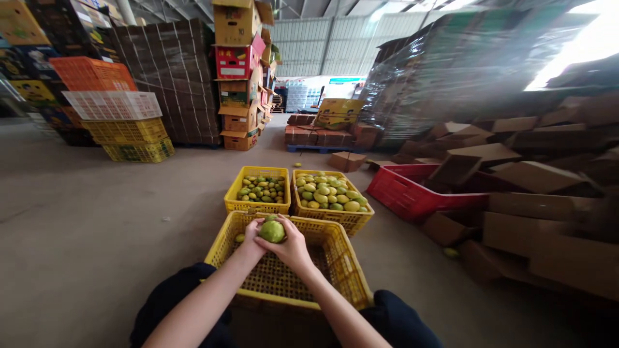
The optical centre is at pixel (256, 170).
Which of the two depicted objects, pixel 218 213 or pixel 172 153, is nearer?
pixel 218 213

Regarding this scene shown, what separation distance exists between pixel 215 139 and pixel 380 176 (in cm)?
185.4

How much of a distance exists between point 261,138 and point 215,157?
116.5 cm

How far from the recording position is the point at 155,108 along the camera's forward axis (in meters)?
1.67

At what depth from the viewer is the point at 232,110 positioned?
1811 mm

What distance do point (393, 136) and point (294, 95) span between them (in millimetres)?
6128

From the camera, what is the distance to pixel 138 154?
5.848ft

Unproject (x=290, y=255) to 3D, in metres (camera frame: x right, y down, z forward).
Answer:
(0.066, 0.217, 0.294)

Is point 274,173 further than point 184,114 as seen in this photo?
No

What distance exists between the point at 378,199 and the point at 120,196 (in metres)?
2.10

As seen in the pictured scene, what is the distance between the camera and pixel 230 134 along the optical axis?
6.638 ft

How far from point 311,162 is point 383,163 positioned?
750mm

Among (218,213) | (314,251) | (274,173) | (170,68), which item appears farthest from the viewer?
(170,68)

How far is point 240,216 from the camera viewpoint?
0.74 meters

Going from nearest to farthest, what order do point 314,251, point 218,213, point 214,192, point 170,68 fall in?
1. point 314,251
2. point 218,213
3. point 214,192
4. point 170,68

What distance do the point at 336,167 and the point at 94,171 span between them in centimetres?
261.4

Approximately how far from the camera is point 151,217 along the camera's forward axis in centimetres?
98.5

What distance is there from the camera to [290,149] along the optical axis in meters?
2.06

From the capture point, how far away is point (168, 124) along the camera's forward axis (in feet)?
6.79

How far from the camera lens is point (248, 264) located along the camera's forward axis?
0.986ft

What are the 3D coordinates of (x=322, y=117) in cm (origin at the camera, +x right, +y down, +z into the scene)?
(97.0, -103.0, 225.9)

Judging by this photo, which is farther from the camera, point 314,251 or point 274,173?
point 274,173

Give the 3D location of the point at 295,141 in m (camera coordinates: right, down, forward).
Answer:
(0.529, -0.513, 2.058)
